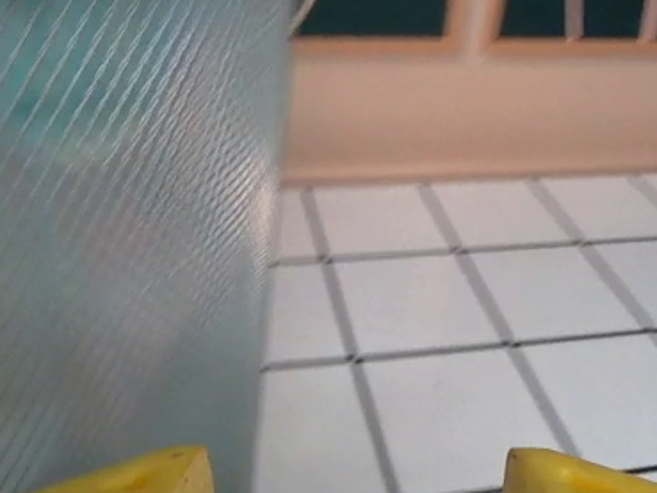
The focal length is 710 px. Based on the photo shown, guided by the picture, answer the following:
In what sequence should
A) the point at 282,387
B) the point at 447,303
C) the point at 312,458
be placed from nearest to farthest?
1. the point at 312,458
2. the point at 282,387
3. the point at 447,303

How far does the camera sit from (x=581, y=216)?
1.867ft

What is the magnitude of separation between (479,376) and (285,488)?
13.6 cm

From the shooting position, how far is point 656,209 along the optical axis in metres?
0.58

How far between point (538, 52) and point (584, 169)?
0.395 feet

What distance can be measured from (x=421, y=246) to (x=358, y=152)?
132 millimetres

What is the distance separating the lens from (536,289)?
0.49 m

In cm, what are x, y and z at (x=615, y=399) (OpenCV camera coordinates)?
(16.6, 8.8, 40.4)

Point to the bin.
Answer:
[13, 239]

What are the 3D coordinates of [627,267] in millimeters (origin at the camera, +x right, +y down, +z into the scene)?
(221, 16, 513)

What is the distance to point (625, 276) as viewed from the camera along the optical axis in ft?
1.65

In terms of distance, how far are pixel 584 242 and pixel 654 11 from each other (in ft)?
0.72

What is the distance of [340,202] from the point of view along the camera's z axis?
0.57m

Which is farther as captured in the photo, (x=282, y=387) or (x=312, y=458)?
(x=282, y=387)

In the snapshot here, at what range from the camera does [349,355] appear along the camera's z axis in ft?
1.39

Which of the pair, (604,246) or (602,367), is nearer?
(602,367)

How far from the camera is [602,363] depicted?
1.405 feet

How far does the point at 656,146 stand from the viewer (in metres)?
0.67
